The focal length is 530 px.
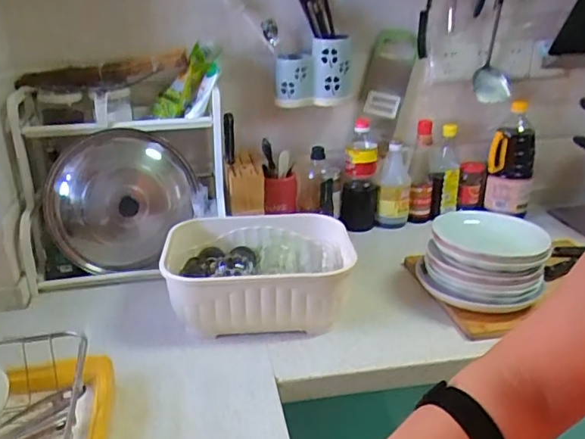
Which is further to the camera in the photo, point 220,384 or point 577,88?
point 577,88

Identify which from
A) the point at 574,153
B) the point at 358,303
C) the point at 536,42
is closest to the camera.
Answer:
the point at 358,303

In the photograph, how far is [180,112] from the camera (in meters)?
1.091

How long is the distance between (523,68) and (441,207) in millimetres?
382

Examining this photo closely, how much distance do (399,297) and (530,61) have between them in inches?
27.59

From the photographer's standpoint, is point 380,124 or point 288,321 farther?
point 380,124

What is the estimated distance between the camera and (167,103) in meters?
1.062

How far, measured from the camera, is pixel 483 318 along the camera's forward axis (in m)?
0.925

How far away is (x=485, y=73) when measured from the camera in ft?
4.127

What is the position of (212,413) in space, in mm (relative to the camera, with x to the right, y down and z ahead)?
(-115, 277, 745)

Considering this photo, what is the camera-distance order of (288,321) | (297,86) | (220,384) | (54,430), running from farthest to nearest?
(297,86), (288,321), (220,384), (54,430)

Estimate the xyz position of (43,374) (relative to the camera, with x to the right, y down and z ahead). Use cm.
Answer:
(-36.3, 22.6, 75.2)

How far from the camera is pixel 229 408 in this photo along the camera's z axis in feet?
2.479

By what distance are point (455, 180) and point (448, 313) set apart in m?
0.441

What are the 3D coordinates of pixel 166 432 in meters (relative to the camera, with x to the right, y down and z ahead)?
(-0.172, 0.290, 0.708)

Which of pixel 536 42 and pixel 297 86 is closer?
pixel 297 86

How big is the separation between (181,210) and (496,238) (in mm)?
669

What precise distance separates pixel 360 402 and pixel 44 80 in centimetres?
87.1

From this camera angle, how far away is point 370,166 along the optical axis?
4.081 ft

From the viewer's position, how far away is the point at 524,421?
1.212ft

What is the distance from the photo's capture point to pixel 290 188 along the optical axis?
48.77 inches

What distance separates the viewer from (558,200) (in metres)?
1.437

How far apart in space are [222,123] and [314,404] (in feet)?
1.865
